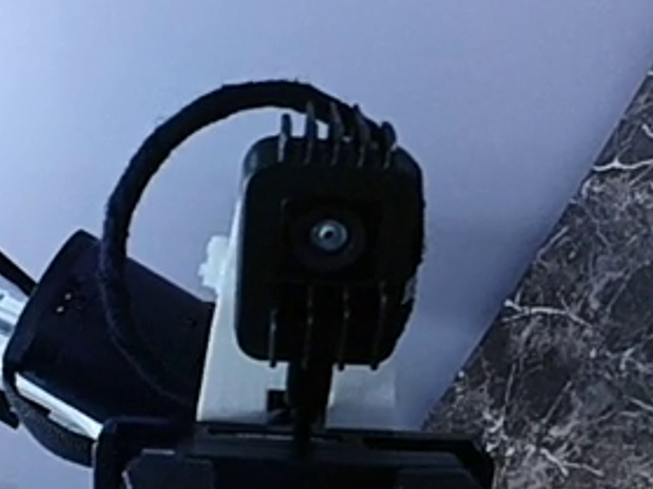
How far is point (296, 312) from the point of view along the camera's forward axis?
0.574 feet

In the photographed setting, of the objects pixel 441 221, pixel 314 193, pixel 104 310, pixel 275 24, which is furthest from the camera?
pixel 441 221

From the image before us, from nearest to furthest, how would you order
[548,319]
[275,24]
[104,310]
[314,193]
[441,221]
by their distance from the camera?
[314,193], [104,310], [548,319], [275,24], [441,221]

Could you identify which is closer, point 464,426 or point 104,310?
point 104,310

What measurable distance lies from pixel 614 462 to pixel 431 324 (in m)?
0.328

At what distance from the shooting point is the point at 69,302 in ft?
0.821

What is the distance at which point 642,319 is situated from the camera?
56.9 cm

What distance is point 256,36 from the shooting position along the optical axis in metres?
0.749

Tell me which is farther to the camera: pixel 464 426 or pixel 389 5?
pixel 389 5

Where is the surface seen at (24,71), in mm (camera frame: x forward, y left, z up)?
(717, 287, 166)

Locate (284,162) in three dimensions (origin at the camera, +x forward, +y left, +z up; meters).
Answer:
(0.158, 0.008, 0.016)

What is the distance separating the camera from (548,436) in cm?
59.1

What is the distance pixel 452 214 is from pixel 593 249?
0.164 m

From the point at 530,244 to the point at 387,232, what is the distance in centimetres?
68.8

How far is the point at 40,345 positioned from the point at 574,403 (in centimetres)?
44.9

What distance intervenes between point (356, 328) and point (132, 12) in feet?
2.062

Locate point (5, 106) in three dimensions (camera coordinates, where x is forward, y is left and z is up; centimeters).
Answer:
(71.9, 30.6, 13.3)

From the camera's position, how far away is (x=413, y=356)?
0.816 metres

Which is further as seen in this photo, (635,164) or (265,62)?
(265,62)

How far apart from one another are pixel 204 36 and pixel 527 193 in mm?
362

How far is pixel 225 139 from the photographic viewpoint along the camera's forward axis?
75.5 cm

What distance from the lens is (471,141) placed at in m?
0.797

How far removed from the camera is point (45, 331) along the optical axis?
24.9 cm
